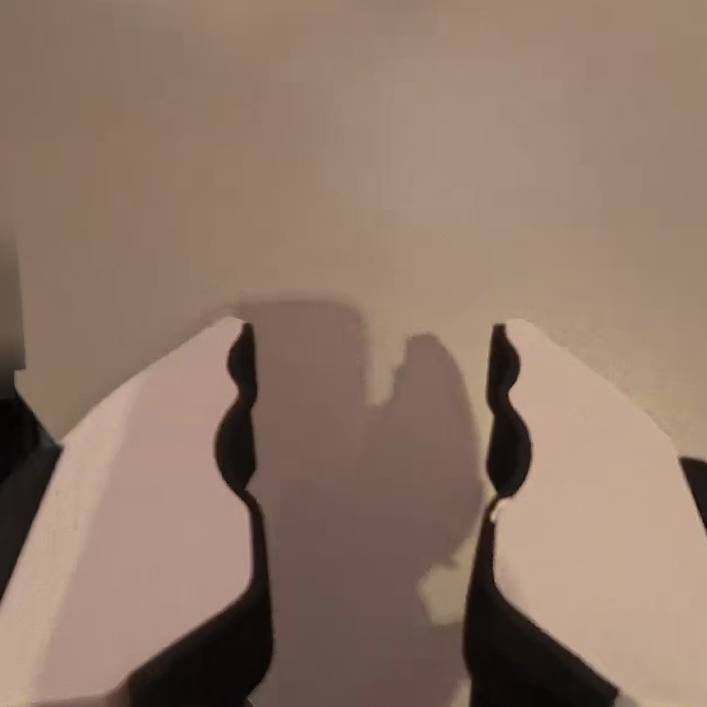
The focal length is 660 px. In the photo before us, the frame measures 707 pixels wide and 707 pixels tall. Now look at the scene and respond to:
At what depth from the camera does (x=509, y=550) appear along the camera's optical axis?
76 mm

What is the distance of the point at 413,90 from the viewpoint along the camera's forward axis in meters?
0.245

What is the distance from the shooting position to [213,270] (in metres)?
0.251

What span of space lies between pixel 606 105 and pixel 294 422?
0.521ft

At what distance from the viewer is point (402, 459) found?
236mm

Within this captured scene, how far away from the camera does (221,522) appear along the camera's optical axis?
0.263 feet

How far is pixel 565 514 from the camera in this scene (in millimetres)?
81

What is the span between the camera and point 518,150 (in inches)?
9.39

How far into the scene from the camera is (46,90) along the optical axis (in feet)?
0.868

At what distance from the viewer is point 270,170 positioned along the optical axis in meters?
0.250

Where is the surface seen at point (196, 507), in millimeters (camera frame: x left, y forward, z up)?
(19, 82, -19)

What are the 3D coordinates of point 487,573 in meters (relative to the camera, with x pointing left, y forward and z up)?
(-0.015, 0.074, -0.025)

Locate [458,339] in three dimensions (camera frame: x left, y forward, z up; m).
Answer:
(-0.038, 0.237, 0.004)
